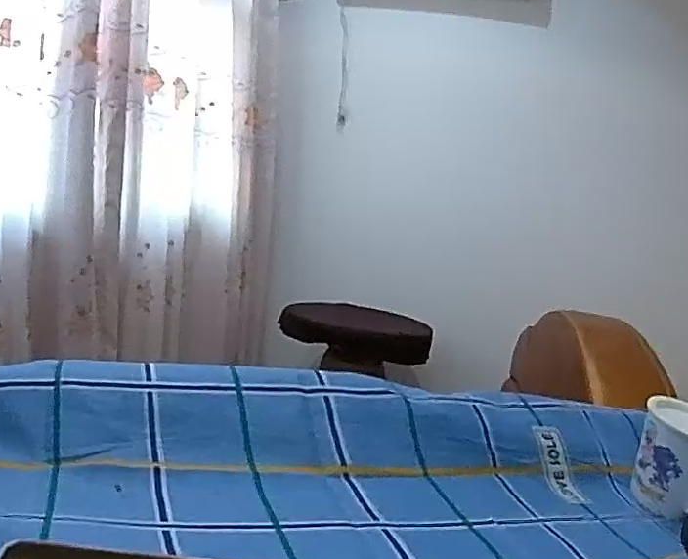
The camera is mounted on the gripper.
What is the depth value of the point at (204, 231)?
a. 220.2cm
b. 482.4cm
a
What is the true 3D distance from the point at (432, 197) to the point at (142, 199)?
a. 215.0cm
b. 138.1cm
b
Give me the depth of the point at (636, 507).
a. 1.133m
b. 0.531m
b
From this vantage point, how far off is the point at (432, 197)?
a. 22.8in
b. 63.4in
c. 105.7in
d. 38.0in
c
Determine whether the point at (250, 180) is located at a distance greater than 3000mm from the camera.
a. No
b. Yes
a
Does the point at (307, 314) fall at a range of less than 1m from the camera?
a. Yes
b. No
b
